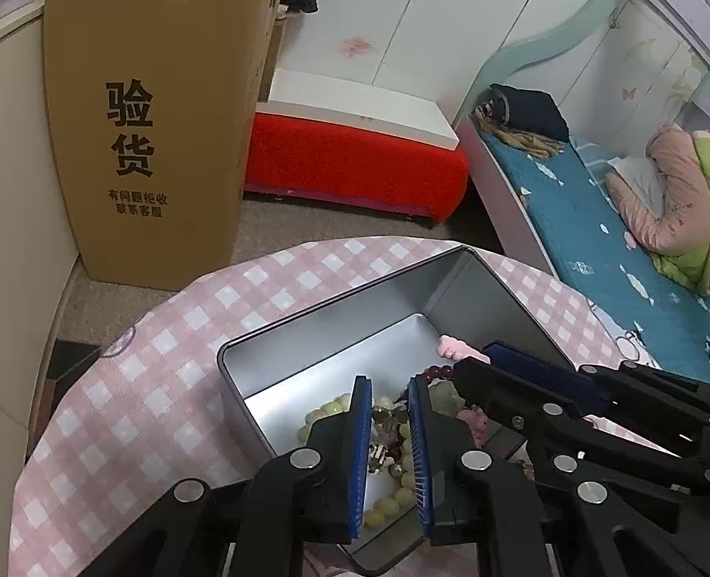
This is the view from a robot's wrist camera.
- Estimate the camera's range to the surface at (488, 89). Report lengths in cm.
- Depth: 123.5 cm.
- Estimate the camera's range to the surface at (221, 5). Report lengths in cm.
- Depth: 45.3 cm.
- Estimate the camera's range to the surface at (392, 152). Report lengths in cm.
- Depth: 115.0 cm.
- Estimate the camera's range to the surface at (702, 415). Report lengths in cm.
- Depth: 9.2 cm.
